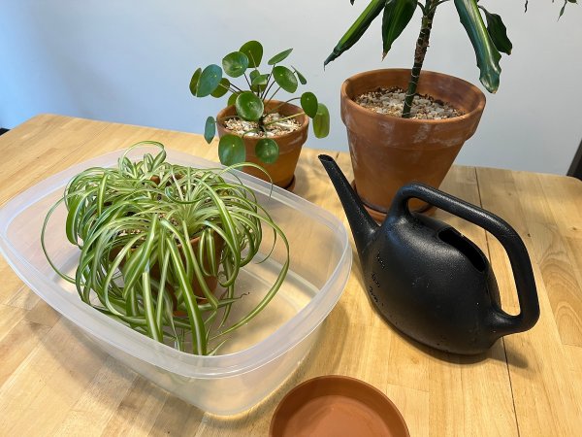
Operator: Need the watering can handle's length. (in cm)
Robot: about 20.6 centimeters
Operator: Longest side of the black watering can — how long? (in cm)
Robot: about 32.6 centimeters
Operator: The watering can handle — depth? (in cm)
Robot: about 73.4 centimeters
